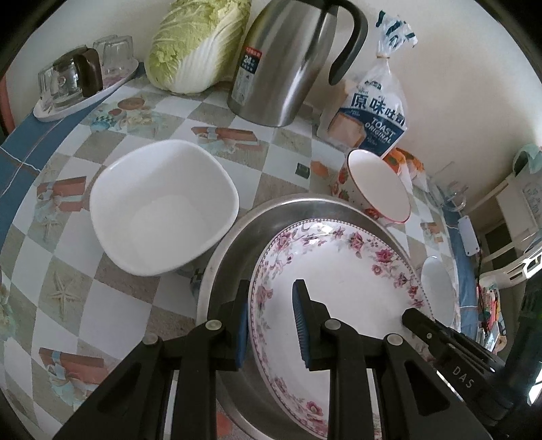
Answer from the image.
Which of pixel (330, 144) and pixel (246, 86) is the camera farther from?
pixel (330, 144)

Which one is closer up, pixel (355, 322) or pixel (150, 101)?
pixel (355, 322)

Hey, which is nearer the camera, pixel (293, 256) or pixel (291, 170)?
pixel (293, 256)

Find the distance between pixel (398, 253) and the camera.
19 cm

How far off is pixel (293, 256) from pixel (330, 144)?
27 cm

